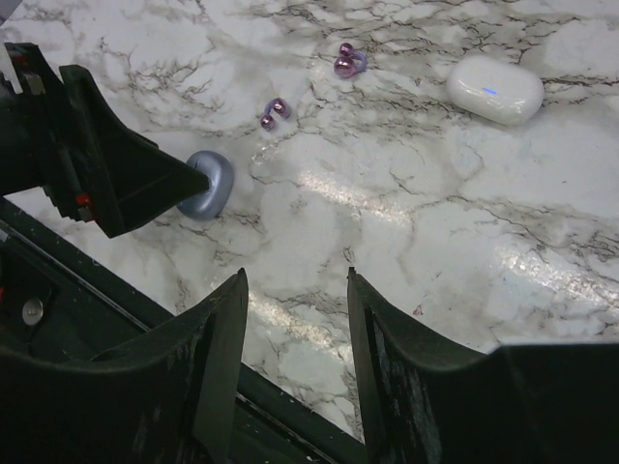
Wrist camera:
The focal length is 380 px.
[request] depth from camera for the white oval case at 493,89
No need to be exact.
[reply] 10 inches
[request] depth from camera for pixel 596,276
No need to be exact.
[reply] 10 inches
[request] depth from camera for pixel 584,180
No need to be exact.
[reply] 10 inches
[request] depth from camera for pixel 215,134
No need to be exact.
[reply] 14 inches
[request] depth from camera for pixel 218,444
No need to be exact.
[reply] 4 inches
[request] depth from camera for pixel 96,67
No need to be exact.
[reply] 17 inches
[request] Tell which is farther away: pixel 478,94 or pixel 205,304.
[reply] Pixel 478,94
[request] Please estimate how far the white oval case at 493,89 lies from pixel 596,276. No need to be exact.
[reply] 6 inches
